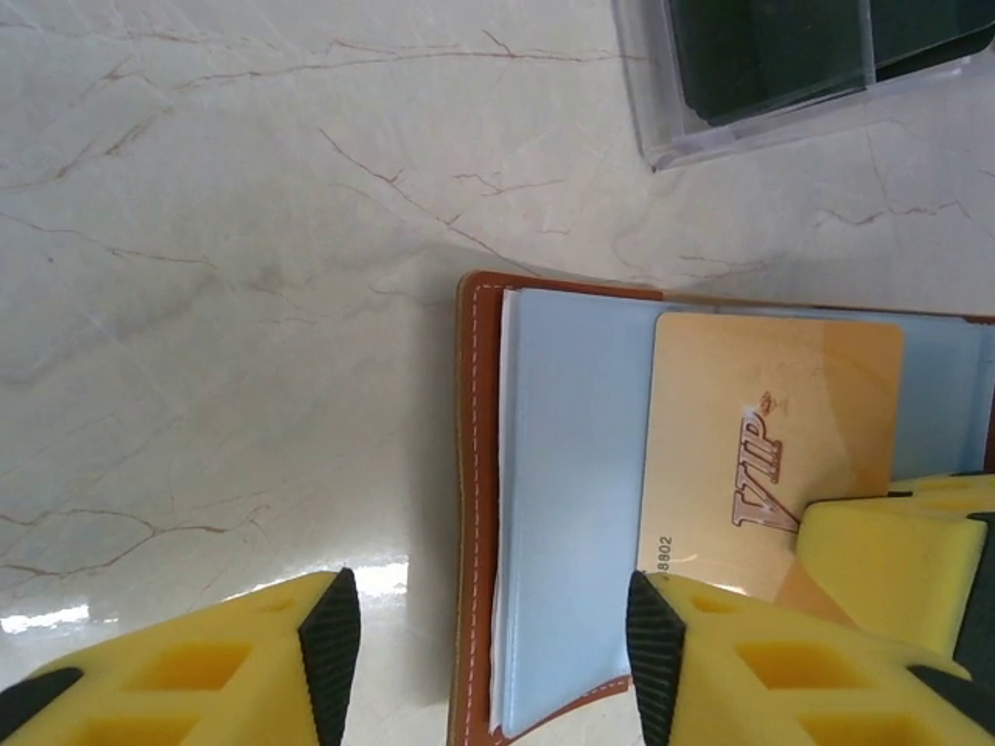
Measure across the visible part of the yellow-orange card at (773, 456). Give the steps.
Physical size ≈ 5.5 cm
Edges: (646, 446), (890, 467)
Apparent size = √((890 − 646)² + (467 − 446)²) = 245 px
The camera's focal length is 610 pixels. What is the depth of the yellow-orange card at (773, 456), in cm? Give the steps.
Depth = focal length × physical size / apparent size = 610 × 5.5 / 245 = 13.7 cm
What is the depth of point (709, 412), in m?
0.141
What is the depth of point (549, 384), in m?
0.126
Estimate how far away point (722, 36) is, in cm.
12.9
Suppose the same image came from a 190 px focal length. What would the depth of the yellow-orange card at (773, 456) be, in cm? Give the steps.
Depth = focal length × physical size / apparent size = 190 × 5.5 / 245 = 4.3 cm
